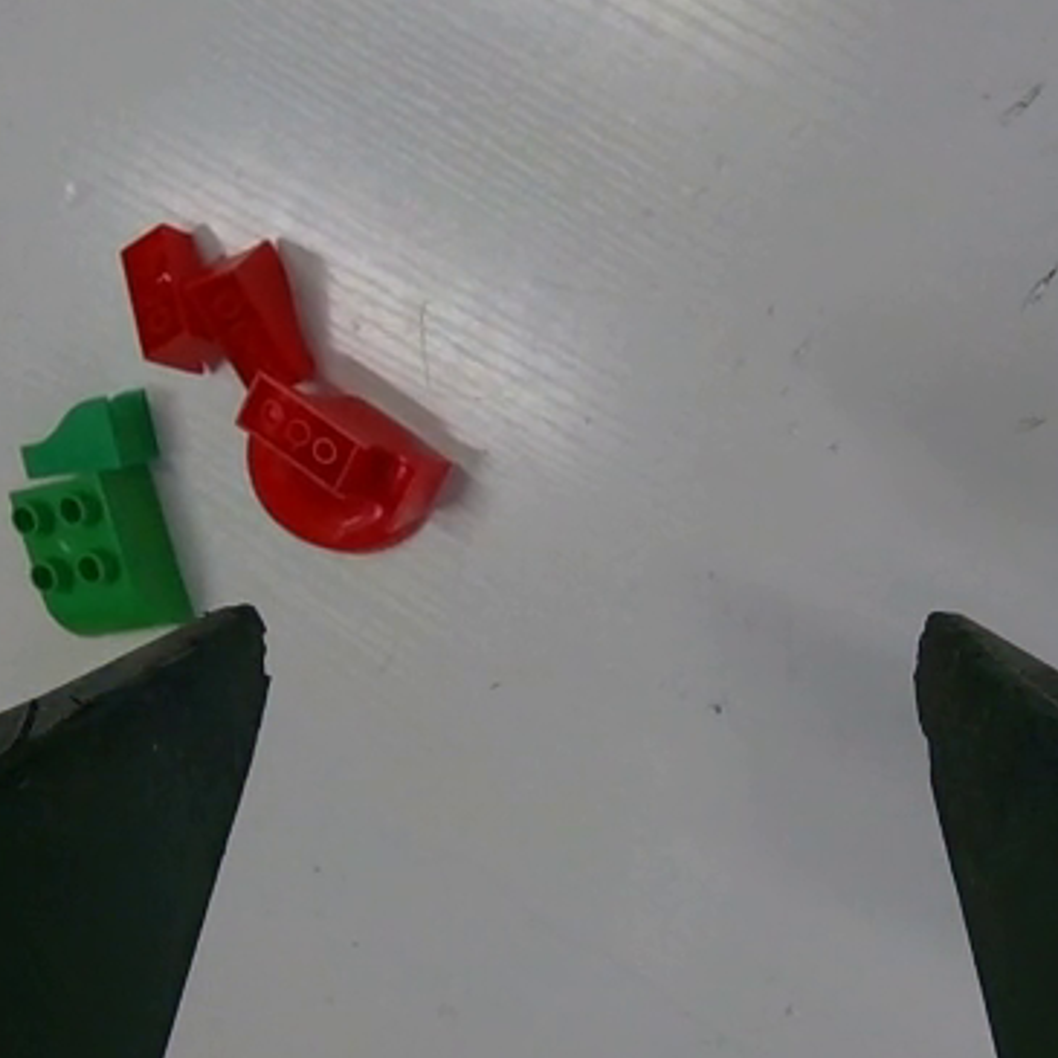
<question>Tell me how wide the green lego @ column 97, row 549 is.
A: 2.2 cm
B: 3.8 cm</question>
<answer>B: 3.8 cm</answer>
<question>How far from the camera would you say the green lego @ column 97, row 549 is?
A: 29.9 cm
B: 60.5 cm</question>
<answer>A: 29.9 cm</answer>
